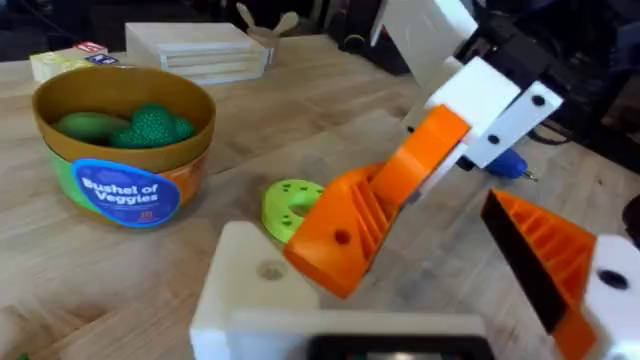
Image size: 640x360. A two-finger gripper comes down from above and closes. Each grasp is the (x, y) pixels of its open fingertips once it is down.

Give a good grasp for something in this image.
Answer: [[25, 140], [138, 140]]

